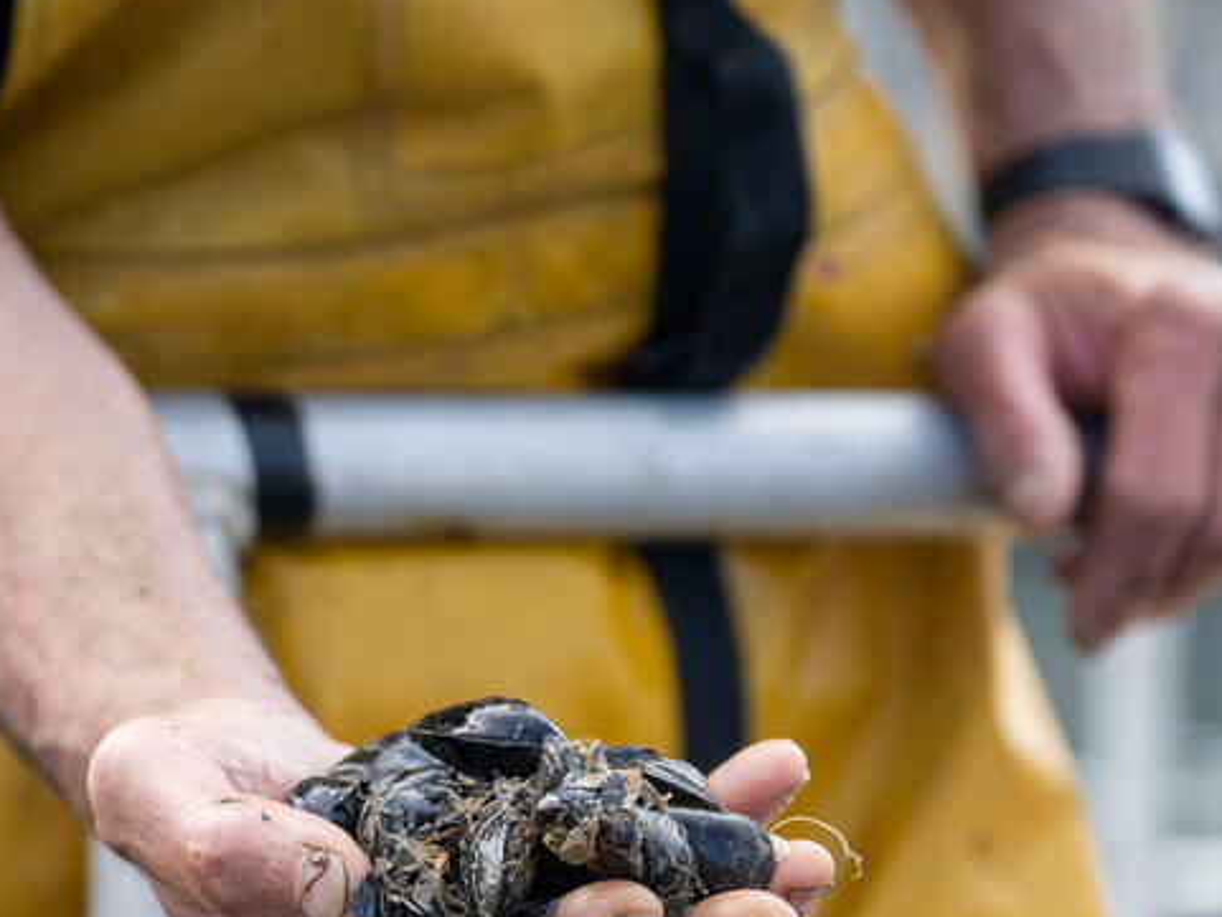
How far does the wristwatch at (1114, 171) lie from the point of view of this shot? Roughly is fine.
1121 mm

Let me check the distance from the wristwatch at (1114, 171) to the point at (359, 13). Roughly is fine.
269 mm

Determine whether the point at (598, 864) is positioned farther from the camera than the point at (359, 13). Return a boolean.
false

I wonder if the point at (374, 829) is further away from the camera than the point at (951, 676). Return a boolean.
false

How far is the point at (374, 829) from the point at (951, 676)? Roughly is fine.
394 mm

